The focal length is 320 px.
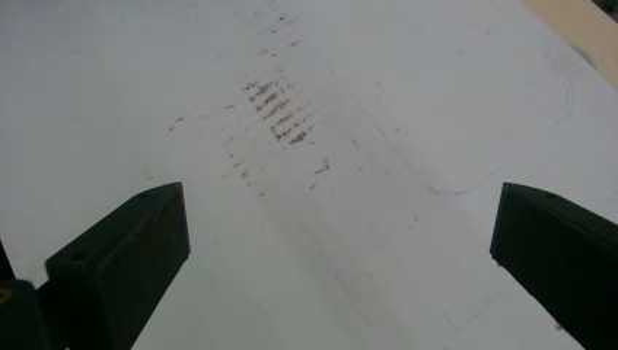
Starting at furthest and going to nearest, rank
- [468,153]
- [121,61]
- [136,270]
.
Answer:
[121,61]
[468,153]
[136,270]

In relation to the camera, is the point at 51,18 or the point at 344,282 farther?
the point at 51,18

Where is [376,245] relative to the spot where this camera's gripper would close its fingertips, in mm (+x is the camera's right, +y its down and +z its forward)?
(44, 49, 133)

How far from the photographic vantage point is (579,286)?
70 millimetres

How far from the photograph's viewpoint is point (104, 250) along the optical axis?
6.0 centimetres

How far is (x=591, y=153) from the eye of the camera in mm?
268

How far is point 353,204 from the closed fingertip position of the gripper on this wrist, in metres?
0.146

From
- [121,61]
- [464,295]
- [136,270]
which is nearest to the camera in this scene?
[136,270]

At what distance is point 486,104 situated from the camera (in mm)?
281

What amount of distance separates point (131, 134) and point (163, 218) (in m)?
0.226

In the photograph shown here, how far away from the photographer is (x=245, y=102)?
10.96 inches

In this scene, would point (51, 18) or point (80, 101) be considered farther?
point (51, 18)

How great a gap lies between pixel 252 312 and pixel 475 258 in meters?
0.174

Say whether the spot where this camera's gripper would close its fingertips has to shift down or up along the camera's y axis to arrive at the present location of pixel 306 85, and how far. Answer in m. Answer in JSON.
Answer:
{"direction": "up", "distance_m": 0.086}

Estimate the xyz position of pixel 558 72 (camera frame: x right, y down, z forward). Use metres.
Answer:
(0.232, -0.095, 0.291)

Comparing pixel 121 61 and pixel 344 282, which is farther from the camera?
pixel 121 61

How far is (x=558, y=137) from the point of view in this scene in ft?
0.893

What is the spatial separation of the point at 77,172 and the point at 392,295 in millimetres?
271

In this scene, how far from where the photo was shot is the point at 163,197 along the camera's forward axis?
0.082 meters

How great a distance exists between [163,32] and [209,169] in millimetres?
146

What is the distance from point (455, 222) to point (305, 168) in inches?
5.02

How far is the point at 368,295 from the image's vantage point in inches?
9.28

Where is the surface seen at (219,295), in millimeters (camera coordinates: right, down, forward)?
(-66, 90, 235)

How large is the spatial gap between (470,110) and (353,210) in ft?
0.458

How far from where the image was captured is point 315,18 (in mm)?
305

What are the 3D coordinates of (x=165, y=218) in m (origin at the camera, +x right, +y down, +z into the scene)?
(-0.036, 0.011, 0.080)

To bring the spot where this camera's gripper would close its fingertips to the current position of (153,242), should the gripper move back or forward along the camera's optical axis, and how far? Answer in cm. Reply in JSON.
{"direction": "back", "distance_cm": 3.8}
